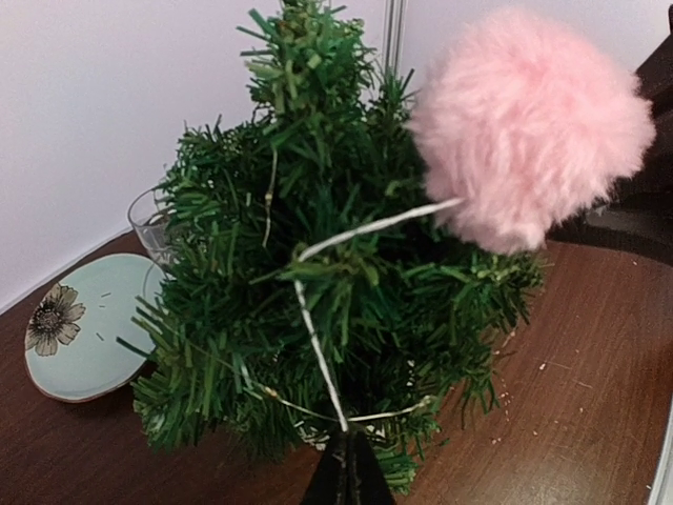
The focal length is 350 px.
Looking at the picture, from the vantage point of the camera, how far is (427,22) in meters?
0.610

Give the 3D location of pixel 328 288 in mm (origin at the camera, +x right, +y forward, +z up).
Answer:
(-5, 97, -7)

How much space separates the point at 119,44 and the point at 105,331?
1.169 feet

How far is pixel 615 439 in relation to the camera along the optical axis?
25.5 cm

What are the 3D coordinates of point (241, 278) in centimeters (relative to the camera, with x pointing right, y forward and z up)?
(-3.6, 11.8, -0.5)

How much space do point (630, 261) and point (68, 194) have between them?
851mm

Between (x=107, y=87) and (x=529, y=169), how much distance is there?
1.636 feet

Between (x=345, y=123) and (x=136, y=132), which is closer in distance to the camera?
(x=345, y=123)

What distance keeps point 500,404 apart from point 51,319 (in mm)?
502

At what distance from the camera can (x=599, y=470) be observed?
235 mm

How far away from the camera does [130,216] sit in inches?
13.35

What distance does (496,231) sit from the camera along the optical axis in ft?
0.244

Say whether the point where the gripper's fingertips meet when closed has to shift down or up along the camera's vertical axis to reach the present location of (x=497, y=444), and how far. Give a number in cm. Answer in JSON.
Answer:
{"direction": "down", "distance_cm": 10.7}

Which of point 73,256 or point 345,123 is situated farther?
point 73,256

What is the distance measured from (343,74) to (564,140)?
6.1 centimetres

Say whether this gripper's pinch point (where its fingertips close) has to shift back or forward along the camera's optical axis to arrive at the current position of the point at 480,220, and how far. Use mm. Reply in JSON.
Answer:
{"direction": "back", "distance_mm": 19}

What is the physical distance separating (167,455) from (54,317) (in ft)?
0.765

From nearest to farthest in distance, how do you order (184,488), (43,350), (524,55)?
(524,55) → (184,488) → (43,350)

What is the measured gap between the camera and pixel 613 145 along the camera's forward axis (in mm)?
53

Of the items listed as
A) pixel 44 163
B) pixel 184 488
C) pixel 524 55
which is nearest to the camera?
pixel 524 55

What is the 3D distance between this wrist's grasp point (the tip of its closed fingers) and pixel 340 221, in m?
0.065

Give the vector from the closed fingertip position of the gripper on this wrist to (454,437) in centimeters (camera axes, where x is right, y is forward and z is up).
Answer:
(9.4, 18.1, -9.8)

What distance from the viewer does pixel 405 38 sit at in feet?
2.190

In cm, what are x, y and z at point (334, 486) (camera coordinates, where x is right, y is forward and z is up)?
(-0.2, 6.5, -4.7)

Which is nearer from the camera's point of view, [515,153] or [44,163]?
[515,153]

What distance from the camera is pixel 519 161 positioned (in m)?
0.061

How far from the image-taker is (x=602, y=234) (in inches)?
3.23
